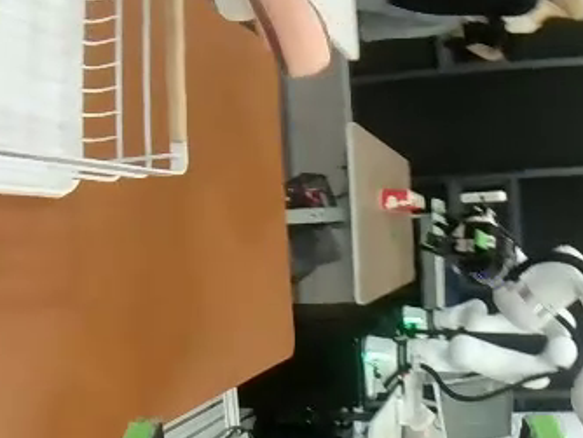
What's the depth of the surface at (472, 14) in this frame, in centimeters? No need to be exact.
266cm.
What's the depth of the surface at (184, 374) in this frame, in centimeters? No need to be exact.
79cm.
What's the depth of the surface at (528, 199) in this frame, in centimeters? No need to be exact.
464cm.
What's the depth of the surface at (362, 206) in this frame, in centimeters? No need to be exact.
215cm.
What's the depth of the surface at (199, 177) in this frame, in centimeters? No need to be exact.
87cm.
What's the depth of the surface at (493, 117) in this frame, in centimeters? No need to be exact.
471cm.
